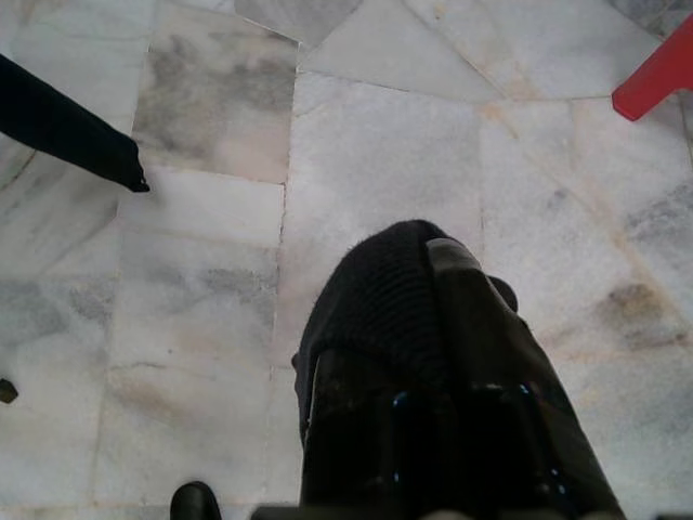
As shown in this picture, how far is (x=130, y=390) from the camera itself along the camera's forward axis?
684mm

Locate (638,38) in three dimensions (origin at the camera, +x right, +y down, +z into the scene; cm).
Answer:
(50.7, -37.5, 75.9)

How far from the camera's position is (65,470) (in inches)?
26.15

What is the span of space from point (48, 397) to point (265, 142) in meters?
0.55

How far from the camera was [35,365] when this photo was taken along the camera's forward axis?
71.7cm

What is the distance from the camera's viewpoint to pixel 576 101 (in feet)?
2.42

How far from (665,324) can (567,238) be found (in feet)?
0.59

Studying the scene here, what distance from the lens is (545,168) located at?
71.1cm

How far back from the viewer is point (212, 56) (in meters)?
0.85

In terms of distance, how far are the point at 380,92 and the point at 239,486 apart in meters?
0.68

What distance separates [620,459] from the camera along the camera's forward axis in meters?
0.60

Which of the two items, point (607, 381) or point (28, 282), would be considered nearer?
point (607, 381)

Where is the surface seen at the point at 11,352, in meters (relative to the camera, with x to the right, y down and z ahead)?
(-0.566, 0.166, 0.730)

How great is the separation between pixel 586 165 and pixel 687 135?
0.538ft

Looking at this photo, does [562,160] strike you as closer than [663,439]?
No

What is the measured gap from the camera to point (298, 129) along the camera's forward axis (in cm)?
77.9

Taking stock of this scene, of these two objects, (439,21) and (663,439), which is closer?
(663,439)

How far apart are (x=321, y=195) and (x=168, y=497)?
518 millimetres

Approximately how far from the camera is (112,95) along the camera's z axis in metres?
0.85

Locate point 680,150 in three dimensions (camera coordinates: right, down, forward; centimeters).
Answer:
(53.1, -16.6, 69.4)

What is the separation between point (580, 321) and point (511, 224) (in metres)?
0.18
